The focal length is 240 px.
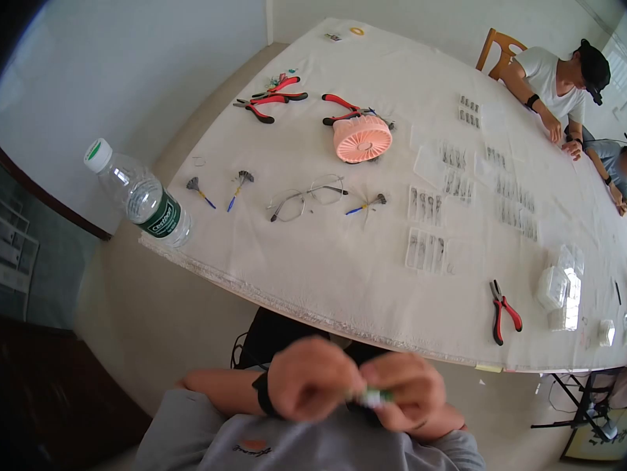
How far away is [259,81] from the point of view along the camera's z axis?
48.8cm

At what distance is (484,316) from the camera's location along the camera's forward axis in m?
0.322

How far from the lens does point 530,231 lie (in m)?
0.372

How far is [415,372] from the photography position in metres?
0.141

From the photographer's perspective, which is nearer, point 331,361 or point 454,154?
point 331,361

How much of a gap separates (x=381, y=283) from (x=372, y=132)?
220 mm

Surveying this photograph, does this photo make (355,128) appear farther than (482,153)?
No

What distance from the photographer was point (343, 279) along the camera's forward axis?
0.345 m

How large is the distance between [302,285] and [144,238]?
295 millimetres

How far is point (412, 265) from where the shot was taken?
1.150ft

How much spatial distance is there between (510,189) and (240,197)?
0.577 metres

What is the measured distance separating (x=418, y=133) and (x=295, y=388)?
494 mm

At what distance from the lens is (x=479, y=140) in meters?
0.454

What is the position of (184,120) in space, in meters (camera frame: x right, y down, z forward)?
(-0.954, -0.818, 1.420)

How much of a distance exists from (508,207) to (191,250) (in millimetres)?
621

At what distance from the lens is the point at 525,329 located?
300mm

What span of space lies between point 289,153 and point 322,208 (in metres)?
0.123

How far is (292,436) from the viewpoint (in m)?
0.188

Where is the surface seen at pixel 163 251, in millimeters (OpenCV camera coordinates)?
(-252, 27, 346)

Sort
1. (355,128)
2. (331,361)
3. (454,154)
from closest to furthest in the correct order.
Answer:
1. (331,361)
2. (355,128)
3. (454,154)

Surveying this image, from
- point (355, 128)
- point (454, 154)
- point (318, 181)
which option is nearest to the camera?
point (355, 128)

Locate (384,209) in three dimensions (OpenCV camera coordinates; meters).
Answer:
(0.116, -0.043, 0.379)
